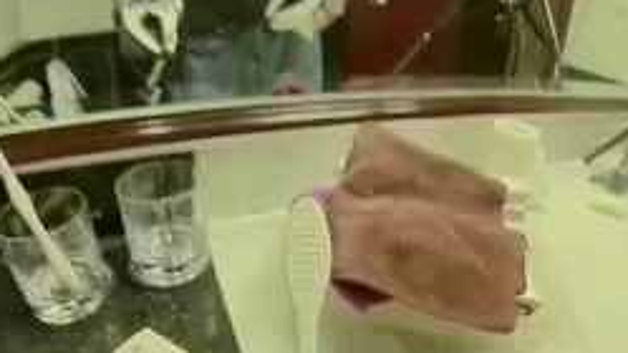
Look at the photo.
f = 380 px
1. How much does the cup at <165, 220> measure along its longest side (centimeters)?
11.9 cm
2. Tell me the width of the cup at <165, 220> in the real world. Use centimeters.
6.5 cm
